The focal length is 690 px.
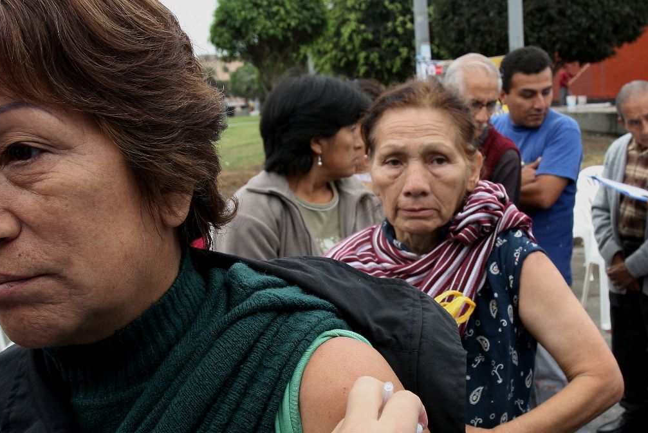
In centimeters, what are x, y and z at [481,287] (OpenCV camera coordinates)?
(48, 22, 208)

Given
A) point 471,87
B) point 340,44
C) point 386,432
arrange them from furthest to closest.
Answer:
point 340,44, point 471,87, point 386,432

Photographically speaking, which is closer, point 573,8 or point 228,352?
point 228,352

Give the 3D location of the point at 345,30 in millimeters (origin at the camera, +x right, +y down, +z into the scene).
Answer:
(897, -7071, 27069)

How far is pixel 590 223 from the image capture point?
20.8 ft

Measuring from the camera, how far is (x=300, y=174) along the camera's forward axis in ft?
10.5

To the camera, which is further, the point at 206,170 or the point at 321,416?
the point at 206,170

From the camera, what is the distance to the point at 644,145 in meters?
4.43

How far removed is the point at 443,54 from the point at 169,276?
2445cm

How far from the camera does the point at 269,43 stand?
34281mm

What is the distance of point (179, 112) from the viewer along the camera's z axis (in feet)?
4.25

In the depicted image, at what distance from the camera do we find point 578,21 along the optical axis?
68.2 feet

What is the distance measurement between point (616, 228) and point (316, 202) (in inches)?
78.5

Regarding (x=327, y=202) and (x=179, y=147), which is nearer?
(x=179, y=147)

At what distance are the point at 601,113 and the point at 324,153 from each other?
22.7 meters

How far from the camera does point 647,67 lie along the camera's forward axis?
29.4m

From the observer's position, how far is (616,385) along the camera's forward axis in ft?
6.49

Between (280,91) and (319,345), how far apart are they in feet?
7.35

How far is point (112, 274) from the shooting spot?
3.87 ft

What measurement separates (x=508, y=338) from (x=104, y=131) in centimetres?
134

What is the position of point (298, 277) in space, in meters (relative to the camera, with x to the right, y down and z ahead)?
(-0.05, 0.12, 1.35)

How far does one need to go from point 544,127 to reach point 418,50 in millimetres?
7178

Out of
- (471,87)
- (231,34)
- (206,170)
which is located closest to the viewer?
(206,170)
